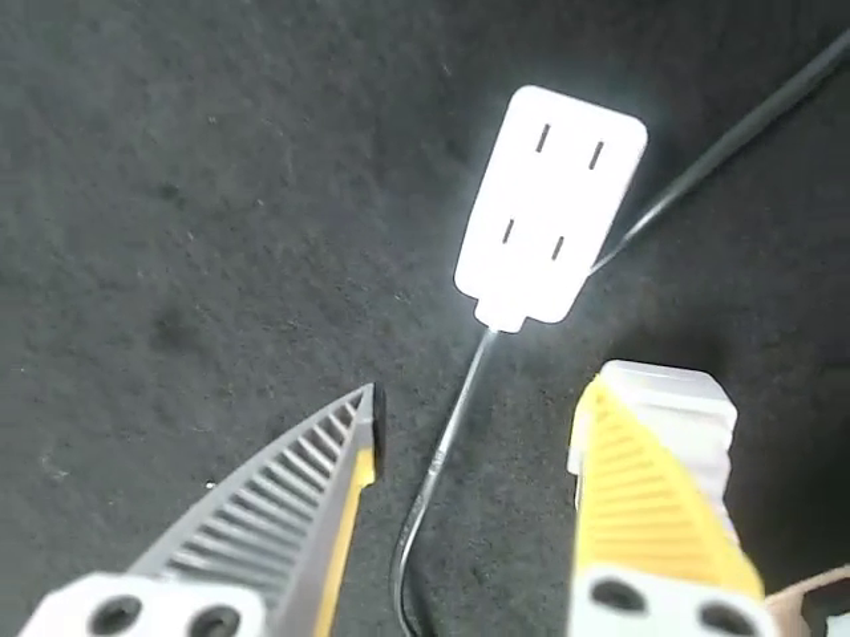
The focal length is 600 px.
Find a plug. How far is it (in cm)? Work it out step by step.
Position in the image: (565, 158)
Edge pixels: (504, 330), (584, 103)
Size in the image = √((584 - 504)² + (330 - 103)²) = 241 px
True size ≈ 5.6 cm
Distance = focal length × true size / size in the image = 600 × 5.6 / 241 = 13.9 cm
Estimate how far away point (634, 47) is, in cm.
14.1
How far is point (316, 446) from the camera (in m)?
0.109
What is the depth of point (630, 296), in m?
0.159
